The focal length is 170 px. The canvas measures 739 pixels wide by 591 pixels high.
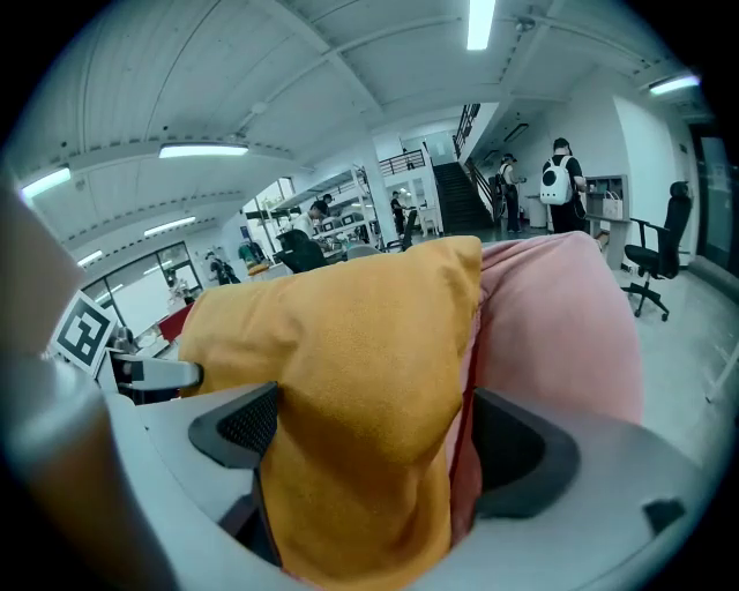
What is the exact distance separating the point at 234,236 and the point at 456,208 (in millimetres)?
6766

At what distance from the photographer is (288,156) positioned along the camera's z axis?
2.506 m

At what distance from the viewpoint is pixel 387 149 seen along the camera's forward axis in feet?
18.834

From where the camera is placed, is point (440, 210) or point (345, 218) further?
point (440, 210)

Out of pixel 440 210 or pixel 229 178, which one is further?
pixel 440 210

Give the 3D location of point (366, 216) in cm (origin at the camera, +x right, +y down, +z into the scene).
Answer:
(-6.8, -126.0, 245.1)

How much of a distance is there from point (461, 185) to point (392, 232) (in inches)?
163.45

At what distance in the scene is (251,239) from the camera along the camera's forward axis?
494.0cm

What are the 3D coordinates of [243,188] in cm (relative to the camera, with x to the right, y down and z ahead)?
(-296.3, -259.5, 308.1)

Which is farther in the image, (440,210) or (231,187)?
(440,210)

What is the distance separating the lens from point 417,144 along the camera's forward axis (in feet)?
18.803

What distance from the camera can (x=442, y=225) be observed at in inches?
163.63

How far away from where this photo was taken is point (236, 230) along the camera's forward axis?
4.474m

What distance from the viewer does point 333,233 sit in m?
2.784

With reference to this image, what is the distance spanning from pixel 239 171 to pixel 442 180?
5.842 m

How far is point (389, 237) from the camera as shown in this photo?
9.496ft

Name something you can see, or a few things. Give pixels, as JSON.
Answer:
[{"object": "pillow", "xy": [348, 336]}, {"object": "pink seat", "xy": [554, 324]}]

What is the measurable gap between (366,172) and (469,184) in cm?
431.2
